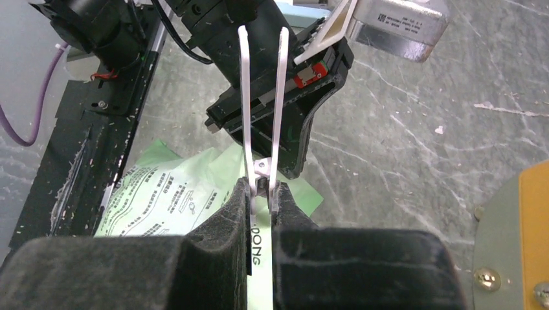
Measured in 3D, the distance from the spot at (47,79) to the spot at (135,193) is 12.5 inches.
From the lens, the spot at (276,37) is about 6.9 inches away.
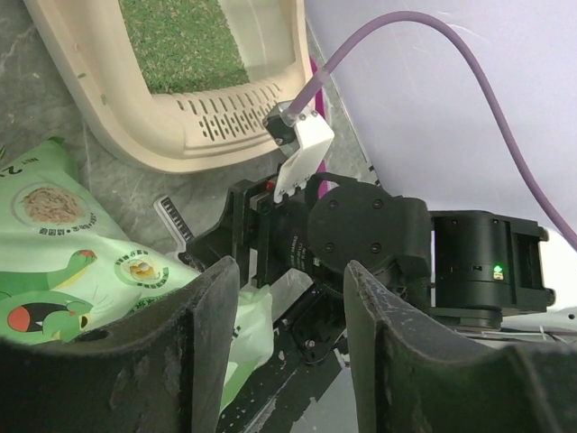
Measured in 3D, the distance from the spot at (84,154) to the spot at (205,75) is 6.9 inches.
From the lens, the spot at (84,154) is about 14.8 inches away.
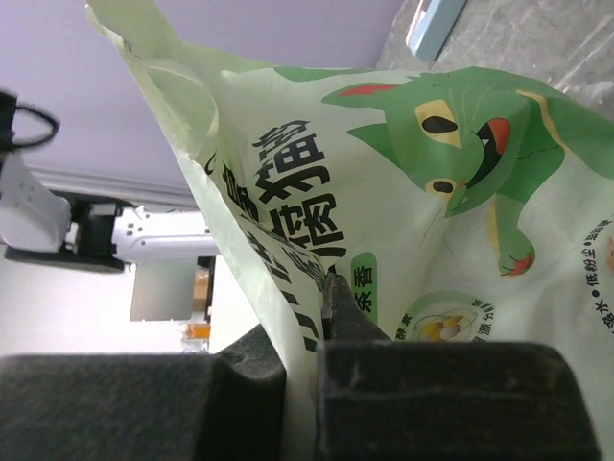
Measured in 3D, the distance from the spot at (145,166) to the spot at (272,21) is 14.6 inches.
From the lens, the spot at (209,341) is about 115.3 inches away.
